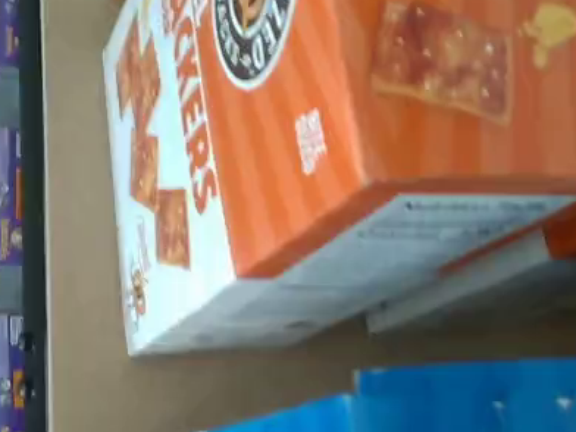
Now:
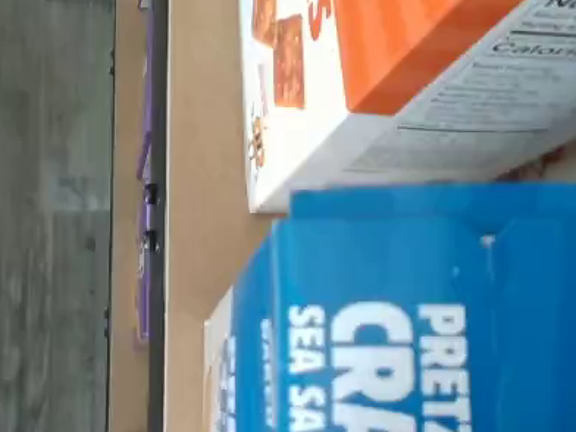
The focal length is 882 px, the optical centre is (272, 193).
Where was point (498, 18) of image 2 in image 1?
[364, 217]
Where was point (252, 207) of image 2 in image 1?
[131, 351]
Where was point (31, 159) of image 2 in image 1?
out of view
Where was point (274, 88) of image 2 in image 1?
[156, 247]
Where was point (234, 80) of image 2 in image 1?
[110, 233]
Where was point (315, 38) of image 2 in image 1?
[200, 212]
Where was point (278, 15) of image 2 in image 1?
[160, 185]
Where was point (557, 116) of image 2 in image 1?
[404, 274]
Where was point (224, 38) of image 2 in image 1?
[99, 196]
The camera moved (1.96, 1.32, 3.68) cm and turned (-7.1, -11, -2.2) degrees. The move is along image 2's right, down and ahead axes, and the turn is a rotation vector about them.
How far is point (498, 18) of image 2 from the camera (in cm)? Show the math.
Same point in image 1: (364, 217)
Lens distortion: small
Corrected for the turn = (364, 217) rotated by (7.1, 11, 2.2) degrees = (543, 113)
Disparity in y = 113 − 18 = 95 px
Pixels from centre = 113 − 193 = -80 px
Depth = (focal length × move down − pixels from centre × move ahead) / disparity = (882 × 1.32 − (-80) × 3.68) / 95 = (1164.24 − (-294.4)) / 95 = 1458.64 / 95 = 15.4 cm
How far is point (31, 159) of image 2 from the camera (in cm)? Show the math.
Same point in image 1: out of view, so can't triangulate
Depth ≈ 104.7 cm
